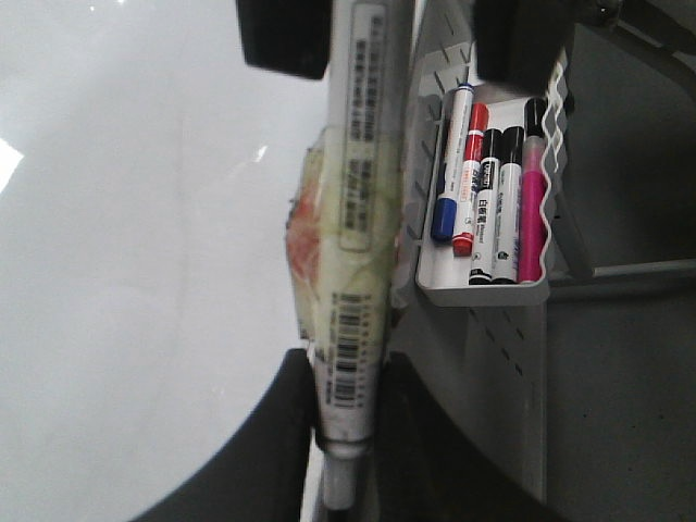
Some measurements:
Between the white tray located at (484, 289) and the surface at (658, 112), how far is it? 1.079 meters
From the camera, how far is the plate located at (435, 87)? I can't tell, because I don't see any plate.
What depth would a depth sensor at the camera report for the barrel located at (355, 218)? 0.096 meters
